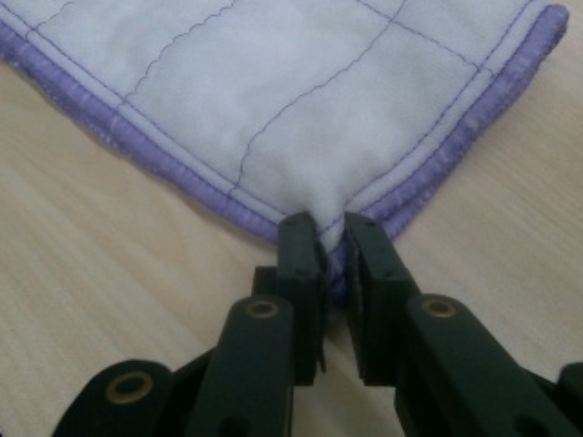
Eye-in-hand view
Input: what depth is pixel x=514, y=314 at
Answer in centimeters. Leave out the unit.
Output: 11
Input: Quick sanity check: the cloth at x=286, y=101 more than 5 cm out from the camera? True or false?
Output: true
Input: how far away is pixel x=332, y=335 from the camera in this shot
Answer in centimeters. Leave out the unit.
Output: 9
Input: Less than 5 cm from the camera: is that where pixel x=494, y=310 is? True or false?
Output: false
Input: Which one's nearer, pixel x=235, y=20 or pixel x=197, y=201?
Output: pixel x=197, y=201
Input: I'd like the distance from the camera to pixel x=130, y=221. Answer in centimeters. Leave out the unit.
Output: 12
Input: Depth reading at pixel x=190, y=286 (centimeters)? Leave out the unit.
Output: 11
